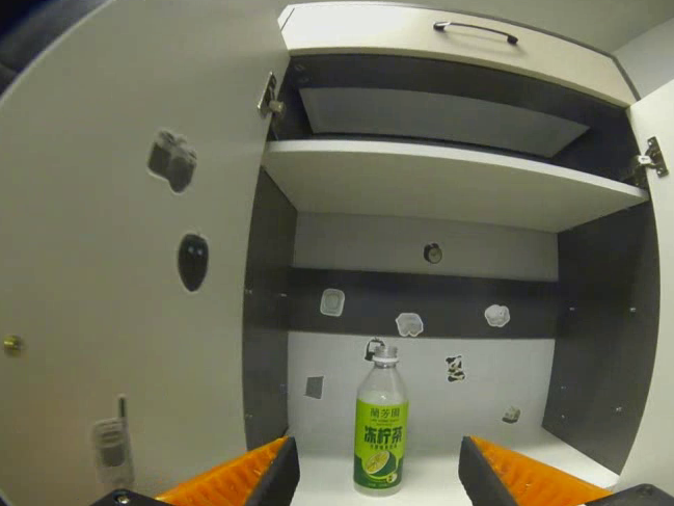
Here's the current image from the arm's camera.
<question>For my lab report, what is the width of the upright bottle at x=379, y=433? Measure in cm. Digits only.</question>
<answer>5.7</answer>
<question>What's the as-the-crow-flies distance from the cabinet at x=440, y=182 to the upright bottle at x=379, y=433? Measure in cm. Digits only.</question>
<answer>33.8</answer>
